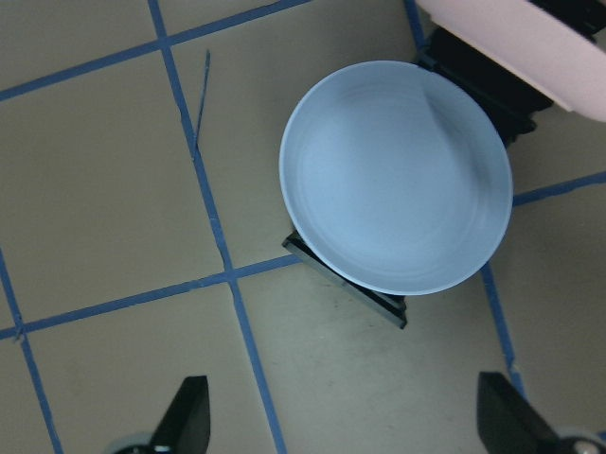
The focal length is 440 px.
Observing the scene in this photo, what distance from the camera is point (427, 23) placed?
41.1 centimetres

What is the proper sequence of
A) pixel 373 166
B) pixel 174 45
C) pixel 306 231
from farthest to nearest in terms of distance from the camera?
pixel 174 45, pixel 373 166, pixel 306 231

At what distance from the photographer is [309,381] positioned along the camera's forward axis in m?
0.438

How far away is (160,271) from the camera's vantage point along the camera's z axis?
1.461 feet

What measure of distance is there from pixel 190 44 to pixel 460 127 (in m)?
0.270

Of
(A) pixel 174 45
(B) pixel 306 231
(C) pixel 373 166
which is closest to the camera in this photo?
(B) pixel 306 231

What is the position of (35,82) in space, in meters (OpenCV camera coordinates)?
(-0.275, -0.149, 0.446)

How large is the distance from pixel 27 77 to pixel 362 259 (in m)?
0.385

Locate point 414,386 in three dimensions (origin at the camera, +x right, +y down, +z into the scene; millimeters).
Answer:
(106, 154, 429)

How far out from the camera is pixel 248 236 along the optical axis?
436 mm

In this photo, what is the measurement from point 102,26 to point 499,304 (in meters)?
0.475

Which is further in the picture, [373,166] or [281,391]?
[281,391]

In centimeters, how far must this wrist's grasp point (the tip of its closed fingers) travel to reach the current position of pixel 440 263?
24.3

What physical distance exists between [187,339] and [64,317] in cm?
13.3

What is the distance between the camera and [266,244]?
1.428 feet

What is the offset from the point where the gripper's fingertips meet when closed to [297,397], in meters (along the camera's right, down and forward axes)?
(-0.020, 0.112, 0.280)

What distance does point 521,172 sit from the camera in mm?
412

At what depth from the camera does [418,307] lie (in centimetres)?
42.7

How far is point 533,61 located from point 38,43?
0.456 m

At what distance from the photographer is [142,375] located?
0.453m

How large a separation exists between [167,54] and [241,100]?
0.288 feet

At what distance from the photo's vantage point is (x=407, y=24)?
0.413m

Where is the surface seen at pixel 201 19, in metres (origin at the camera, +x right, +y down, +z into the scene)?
(-0.102, -0.205, 0.428)

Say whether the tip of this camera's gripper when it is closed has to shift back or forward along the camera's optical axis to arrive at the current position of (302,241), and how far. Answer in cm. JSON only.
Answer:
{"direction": "forward", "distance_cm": 20.0}

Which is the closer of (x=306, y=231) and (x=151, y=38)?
(x=306, y=231)

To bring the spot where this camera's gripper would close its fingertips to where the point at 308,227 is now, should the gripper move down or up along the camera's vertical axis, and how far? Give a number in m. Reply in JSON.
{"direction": "up", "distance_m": 0.059}
